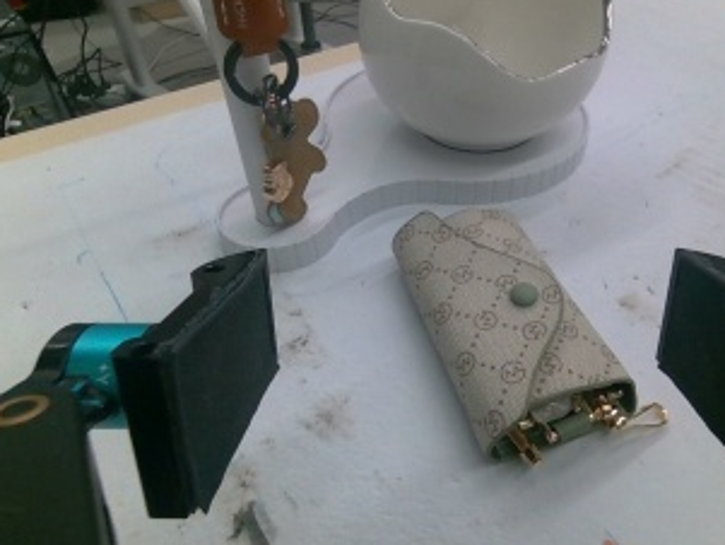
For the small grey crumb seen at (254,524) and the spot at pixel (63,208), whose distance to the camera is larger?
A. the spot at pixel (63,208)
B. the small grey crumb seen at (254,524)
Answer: A. the spot at pixel (63,208)
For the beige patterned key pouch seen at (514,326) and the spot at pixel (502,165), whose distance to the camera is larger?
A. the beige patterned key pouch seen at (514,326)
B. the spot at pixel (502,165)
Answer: B. the spot at pixel (502,165)
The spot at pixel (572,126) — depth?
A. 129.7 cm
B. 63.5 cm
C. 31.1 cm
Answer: C. 31.1 cm
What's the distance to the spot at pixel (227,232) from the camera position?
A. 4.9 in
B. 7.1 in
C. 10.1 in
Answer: C. 10.1 in
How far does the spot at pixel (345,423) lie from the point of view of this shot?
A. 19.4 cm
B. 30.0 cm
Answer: A. 19.4 cm
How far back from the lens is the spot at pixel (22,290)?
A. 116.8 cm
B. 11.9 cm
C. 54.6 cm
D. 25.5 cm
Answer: D. 25.5 cm
